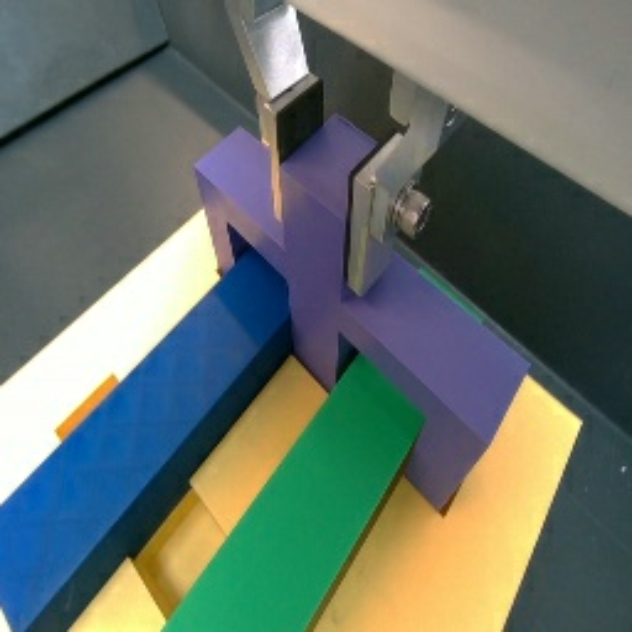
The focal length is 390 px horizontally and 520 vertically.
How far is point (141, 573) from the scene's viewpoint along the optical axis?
16.8cm

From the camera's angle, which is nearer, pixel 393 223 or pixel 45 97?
pixel 393 223

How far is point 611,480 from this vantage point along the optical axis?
241 mm

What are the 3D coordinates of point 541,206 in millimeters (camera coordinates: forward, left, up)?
(243, -148, 52)

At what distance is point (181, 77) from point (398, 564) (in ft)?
1.310

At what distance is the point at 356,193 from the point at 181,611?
122 mm

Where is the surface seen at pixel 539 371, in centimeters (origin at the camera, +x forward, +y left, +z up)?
(27.2, -16.4, -3.0)

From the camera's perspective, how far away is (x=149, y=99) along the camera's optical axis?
0.387 meters

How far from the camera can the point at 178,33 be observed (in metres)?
0.409

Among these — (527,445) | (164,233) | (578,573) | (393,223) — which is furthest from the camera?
(164,233)

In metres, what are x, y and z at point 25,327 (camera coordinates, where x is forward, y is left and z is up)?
(0.272, 0.202, -0.006)

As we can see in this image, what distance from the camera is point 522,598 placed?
211 mm

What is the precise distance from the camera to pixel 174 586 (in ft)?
0.597

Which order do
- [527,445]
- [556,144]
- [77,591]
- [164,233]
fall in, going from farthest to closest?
[164,233]
[527,445]
[77,591]
[556,144]

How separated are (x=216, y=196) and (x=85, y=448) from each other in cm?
10.2

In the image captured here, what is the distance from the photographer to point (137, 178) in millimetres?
338

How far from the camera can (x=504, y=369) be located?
13.8cm

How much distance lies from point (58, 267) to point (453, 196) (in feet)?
0.987

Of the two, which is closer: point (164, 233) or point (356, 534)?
point (356, 534)

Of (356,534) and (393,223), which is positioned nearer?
(393,223)

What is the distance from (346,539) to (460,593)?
59 mm

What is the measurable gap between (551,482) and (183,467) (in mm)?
174

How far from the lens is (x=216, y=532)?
193 mm
